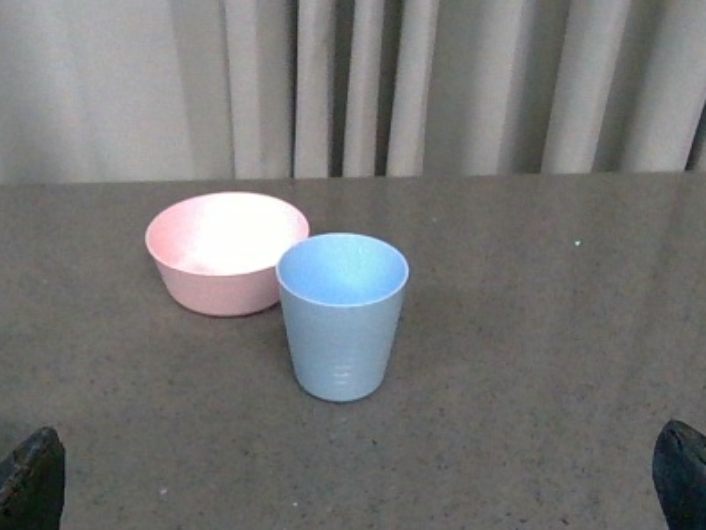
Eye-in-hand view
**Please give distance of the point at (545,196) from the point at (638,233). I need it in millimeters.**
94 mm

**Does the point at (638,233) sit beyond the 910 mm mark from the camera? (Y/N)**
N

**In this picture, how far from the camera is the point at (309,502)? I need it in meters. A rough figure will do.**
0.37 m

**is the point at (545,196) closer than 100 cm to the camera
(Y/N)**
Y

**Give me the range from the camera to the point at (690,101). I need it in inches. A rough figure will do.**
27 in

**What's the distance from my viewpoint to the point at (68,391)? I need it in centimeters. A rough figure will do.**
44 cm

